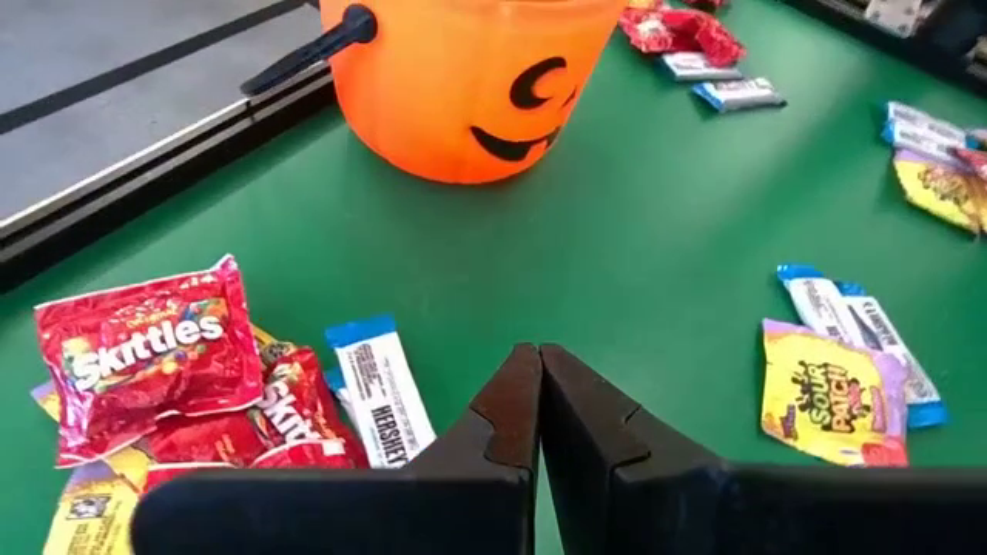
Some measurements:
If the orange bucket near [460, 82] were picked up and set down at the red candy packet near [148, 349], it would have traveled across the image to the left.
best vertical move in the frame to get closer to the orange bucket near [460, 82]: up
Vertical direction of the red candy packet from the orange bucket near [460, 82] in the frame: down
